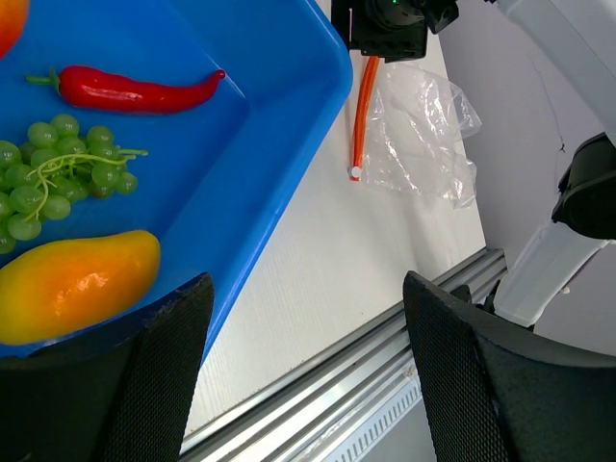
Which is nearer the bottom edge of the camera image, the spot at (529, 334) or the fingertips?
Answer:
the spot at (529, 334)
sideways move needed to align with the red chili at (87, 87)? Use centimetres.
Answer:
17.0 cm left
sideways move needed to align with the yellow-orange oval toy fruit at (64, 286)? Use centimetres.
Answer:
15.5 cm left
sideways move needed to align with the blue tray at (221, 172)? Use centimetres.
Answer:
8.2 cm left
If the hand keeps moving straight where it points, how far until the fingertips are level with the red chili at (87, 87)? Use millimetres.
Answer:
around 189 mm
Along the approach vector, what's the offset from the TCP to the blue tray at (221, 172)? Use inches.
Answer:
around 7.6 in
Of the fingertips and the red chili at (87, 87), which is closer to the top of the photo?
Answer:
the red chili at (87, 87)
